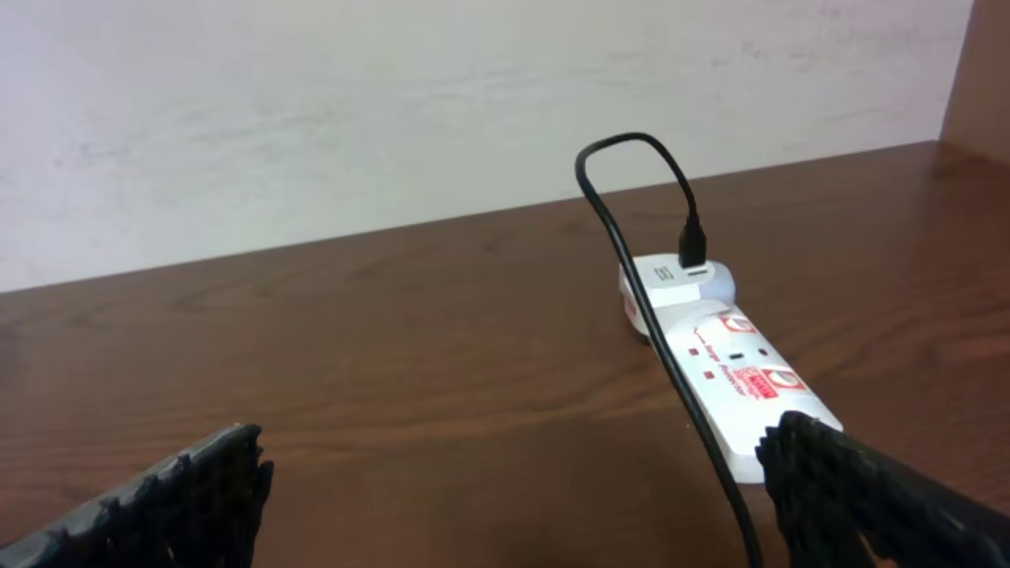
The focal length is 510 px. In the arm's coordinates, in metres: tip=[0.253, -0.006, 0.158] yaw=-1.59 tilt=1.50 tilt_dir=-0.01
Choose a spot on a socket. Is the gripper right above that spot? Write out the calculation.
Socket: pixel (734, 355)
Going straight down, the gripper lands: below the image
Gap right in the image ≈ 0.123 m
Gap up in the image ≈ 0.187 m
Image right, in the arm's axes = (cos(yaw), sin(yaw)) = (cos(-1.59), sin(-1.59)) = (-0.019, -1.000)
Image up, in the arm's axes = (-sin(yaw), cos(yaw)) = (1.000, -0.019)
Move = gap right × image right + gap up × image up = 0.123 × (-0.019, -1.000) + 0.187 × (1.000, -0.019) = (0.185, -0.127) m
Goal = tip + move = (0.253, -0.006) + (0.185, -0.127) = (0.438, -0.133) m
Length of the move = √(0.185² + (-0.127)²) = 0.224 m
Lined up (within 0.02 m)? 0.224 ≥ 0.02, so no
